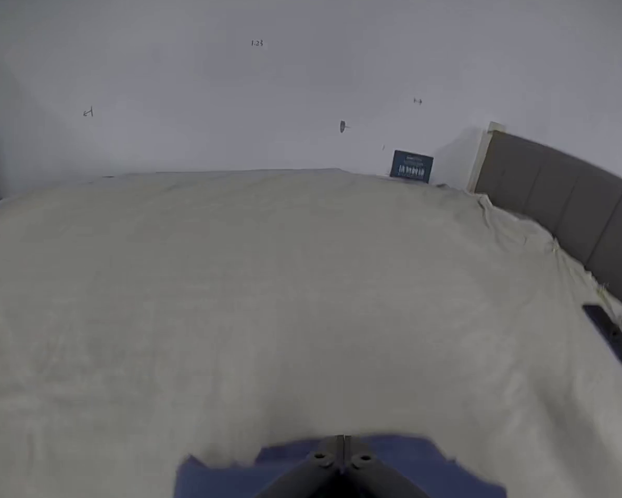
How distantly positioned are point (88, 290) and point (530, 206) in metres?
1.121

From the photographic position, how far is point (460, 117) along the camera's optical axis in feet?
3.471

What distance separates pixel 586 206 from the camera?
0.558 metres

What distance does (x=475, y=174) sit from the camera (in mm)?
1115

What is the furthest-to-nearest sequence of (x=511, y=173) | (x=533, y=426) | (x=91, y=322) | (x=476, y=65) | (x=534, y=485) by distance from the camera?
(x=476, y=65) → (x=511, y=173) → (x=91, y=322) → (x=533, y=426) → (x=534, y=485)

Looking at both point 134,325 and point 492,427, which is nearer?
point 492,427

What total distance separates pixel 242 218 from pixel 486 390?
51.9cm

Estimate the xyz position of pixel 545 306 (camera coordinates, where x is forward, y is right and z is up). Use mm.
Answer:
(411, 419, -84)

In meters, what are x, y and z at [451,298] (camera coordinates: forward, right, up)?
(0.407, 0.211, -0.070)

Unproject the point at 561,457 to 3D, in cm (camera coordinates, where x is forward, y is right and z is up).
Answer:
(17.6, 26.6, -20.8)

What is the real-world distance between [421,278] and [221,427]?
0.365 m

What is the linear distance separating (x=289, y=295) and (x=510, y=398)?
30.4 cm

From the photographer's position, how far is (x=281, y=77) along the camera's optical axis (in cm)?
94.9

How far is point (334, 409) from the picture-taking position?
0.781ft

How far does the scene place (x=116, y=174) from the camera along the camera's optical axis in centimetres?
101.1

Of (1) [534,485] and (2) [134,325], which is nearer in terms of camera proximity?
(1) [534,485]

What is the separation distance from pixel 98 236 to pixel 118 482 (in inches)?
18.80

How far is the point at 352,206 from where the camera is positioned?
0.719 m

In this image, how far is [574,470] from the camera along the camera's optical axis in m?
0.159

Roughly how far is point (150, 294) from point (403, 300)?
344mm

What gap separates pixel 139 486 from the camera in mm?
152

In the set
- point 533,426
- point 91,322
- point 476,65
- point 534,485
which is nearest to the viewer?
point 534,485
